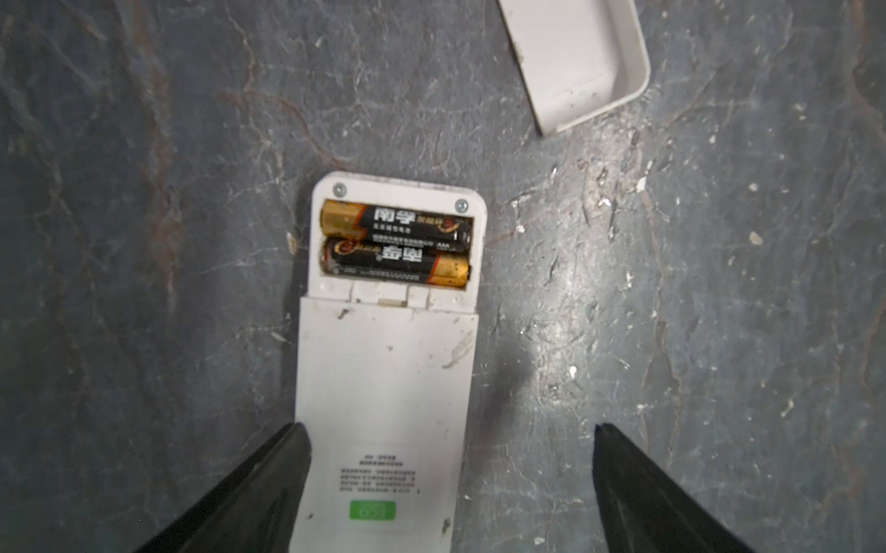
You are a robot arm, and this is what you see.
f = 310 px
The end effector reaches the white remote control seen at (383, 383) with its fingertips after moving two centimetres to the left, one centimetre up and one centimetre forward.
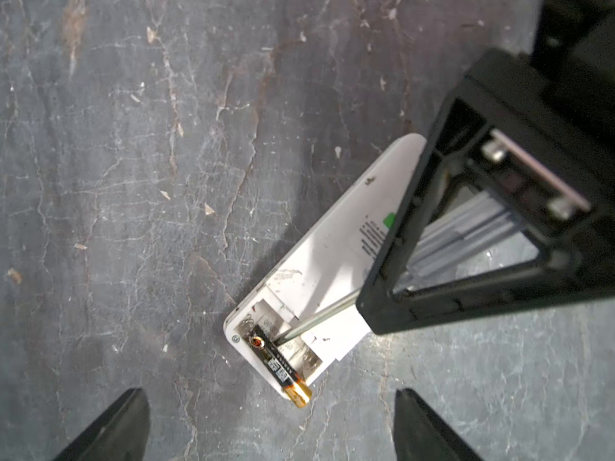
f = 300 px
The end effector reaches the white remote seen at (325, 258) with its fingertips after moving three centimetres to the right, one centimetre up and seven centimetres forward.
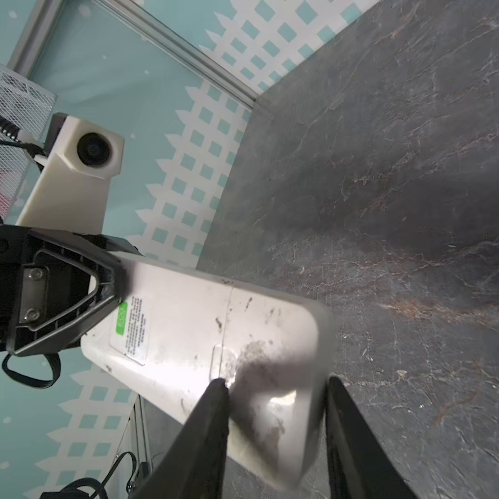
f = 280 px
The end effector reaches the cover seen at (272, 328) with its fingertips after moving zero centimetres to the left, two centimetres up and one centimetre forward.
